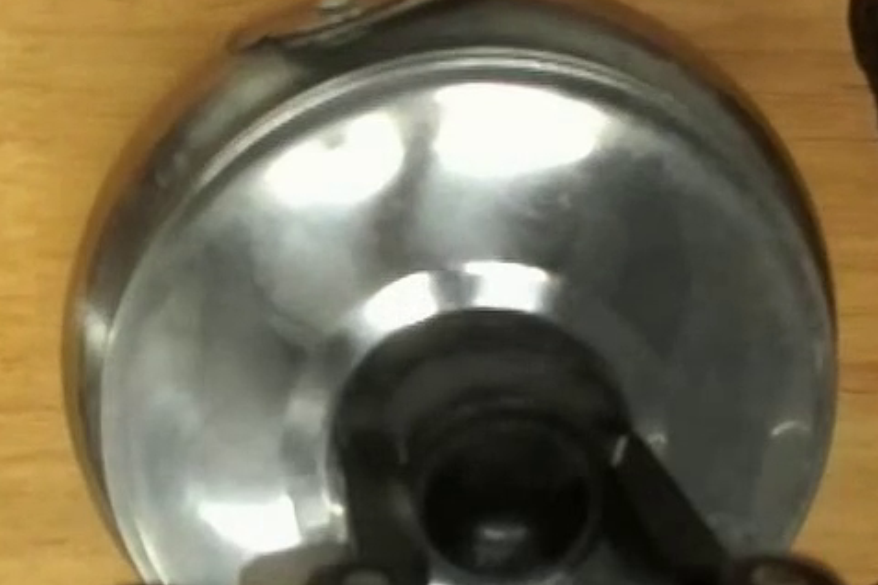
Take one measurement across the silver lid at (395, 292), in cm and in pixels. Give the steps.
Real size ≈ 9.9 cm
Opposite edges: (71, 323), (818, 252)
Apparent size = sqrt((818 - 71)^2 + (323 - 252)^2) = 750 px
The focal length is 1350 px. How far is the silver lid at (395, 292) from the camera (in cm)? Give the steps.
Distance = focal length * real size / apparent size = 1350 * 9.9 / 750 = 17.8 cm
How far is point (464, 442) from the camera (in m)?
0.161
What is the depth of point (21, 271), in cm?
25.3
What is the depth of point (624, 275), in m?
0.171
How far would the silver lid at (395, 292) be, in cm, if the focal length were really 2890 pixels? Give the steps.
Distance = focal length * real size / apparent size = 2890 * 9.9 / 750 = 38.1 cm
